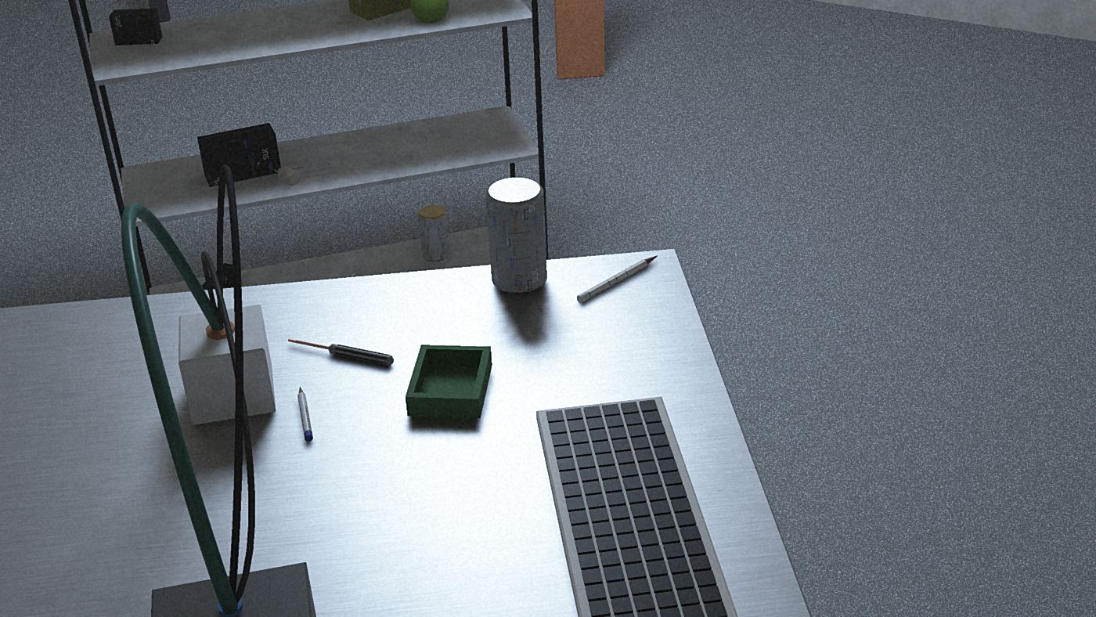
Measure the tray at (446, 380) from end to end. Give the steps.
Physical span ~ 8.1 cm
Edges: (410, 380), (487, 382)
Span in the image = sqrt((487 - 410)**2 + (382 - 380)**2) = 77 px
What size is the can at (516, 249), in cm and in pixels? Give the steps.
Physical span ~ 13.3 cm
Edges: (513, 177), (518, 292)
Span in the image = sqrt((518 - 513)**2 + (292 - 177)**2) = 115 px
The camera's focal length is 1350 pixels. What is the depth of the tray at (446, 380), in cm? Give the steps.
Depth = focal length * physical span / span in the image = 1350 * 8.1 / 77 = 142.0 cm
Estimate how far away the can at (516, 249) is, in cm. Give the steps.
Depth = focal length * physical span / span in the image = 1350 * 13.3 / 115 = 156.1 cm
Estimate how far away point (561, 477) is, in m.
1.28
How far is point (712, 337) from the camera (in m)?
2.95
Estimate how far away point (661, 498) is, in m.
1.25
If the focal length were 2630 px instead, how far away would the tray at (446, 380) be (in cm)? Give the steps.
Depth = focal length * physical span / span in the image = 2630 * 8.1 / 77 = 276.7 cm
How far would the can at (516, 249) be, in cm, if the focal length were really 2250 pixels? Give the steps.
Depth = focal length * physical span / span in the image = 2250 * 13.3 / 115 = 260.2 cm
